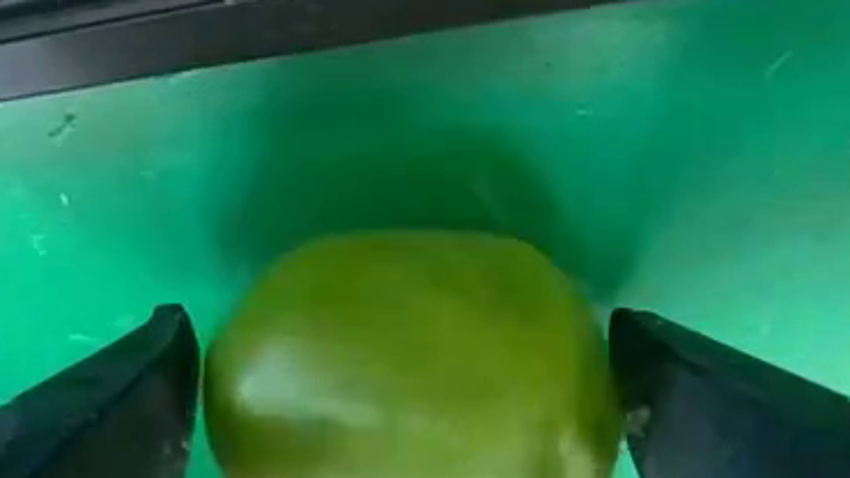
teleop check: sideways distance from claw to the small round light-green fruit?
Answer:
0.2 centimetres to the left
